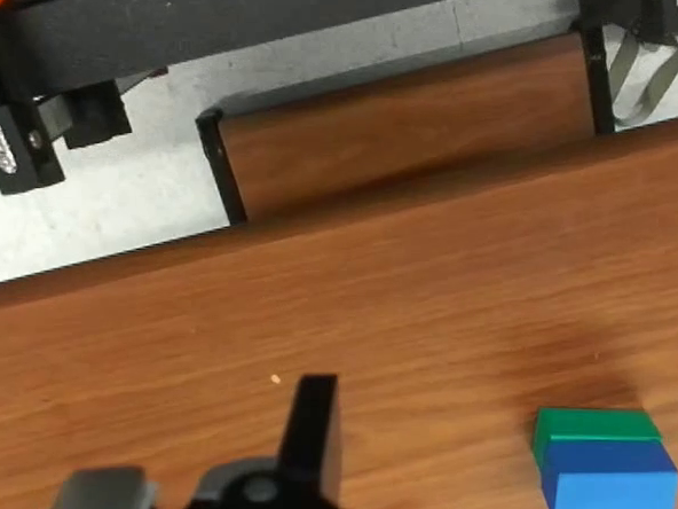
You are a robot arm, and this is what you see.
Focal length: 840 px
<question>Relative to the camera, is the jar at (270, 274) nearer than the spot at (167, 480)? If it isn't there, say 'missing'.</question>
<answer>missing</answer>
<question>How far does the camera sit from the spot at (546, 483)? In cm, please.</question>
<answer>42.1 centimeters</answer>
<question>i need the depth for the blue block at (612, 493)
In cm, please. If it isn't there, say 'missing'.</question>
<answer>40.3 centimeters</answer>
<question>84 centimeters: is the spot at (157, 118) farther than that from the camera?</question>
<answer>yep</answer>
